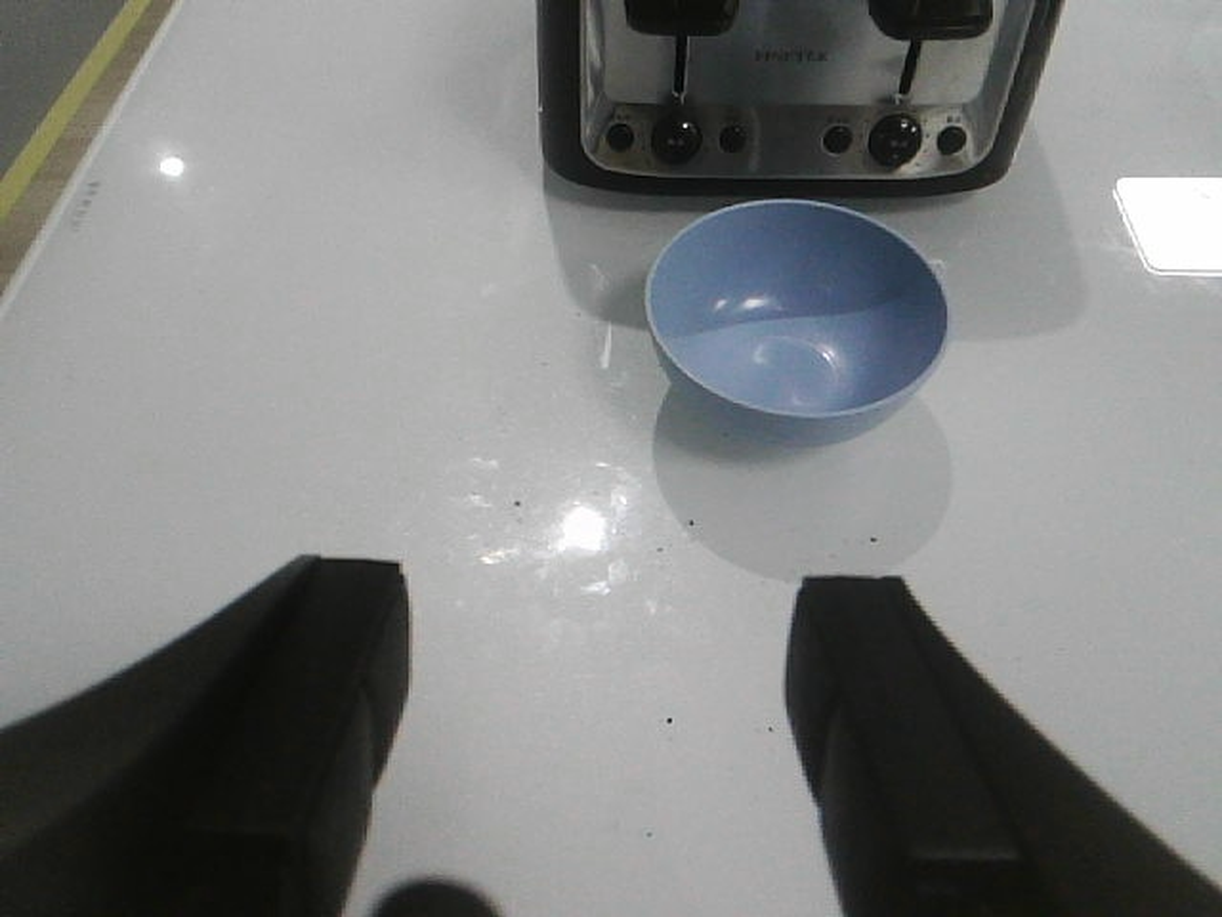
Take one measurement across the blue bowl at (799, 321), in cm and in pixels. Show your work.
Real size ≈ 13.4 cm
Opposite edges: (646, 310), (946, 310)
Size in pixels = 946 - 646 = 300 px
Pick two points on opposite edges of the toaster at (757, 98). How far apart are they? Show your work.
Real size ≈ 25.5 cm
Opposite edges: (539, 98), (1033, 98)
Size in pixels = 1033 - 539 = 494 px
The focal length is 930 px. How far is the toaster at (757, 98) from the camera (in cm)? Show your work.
Depth = focal length × real size / size in pixels = 930 × 25.5 / 494 = 48.0 cm
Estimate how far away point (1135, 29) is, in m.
0.65
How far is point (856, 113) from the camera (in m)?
0.49
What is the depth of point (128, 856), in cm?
7.0
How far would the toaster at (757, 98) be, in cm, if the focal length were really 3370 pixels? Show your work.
Depth = focal length × real size / size in pixels = 3370 × 25.5 / 494 = 174.0 cm
